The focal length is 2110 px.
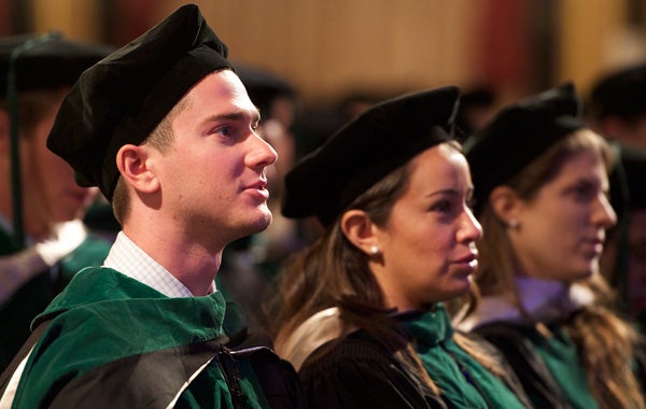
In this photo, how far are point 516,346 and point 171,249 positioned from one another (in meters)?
2.39

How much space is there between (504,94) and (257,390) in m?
14.2

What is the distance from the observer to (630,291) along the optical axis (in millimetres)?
8326

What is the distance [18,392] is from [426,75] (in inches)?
585

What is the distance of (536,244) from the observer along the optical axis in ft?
21.4

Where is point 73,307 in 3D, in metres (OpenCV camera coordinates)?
(-0.46, 0.19, 3.90)

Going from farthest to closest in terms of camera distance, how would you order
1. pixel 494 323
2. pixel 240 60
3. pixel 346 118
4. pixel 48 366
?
1. pixel 240 60
2. pixel 346 118
3. pixel 494 323
4. pixel 48 366

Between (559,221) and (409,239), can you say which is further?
(559,221)

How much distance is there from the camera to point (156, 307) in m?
3.90

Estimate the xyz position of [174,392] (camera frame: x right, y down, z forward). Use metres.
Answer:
(-0.27, 0.34, 3.79)

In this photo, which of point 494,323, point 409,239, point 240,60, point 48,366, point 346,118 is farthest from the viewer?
point 240,60

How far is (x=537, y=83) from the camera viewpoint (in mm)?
18322

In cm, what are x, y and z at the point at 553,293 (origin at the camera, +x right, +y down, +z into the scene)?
(72, 28, 660)

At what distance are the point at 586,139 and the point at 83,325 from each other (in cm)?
316

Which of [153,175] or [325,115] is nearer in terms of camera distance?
[153,175]

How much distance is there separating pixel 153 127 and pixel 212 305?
1.25 feet

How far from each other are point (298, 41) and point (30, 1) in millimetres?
3092

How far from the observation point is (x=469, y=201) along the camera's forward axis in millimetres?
5744

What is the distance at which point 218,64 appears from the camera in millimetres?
4310

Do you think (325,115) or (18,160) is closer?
(18,160)

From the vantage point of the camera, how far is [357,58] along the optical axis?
18.6 meters

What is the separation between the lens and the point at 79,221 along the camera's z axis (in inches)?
261

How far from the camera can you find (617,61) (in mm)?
17404
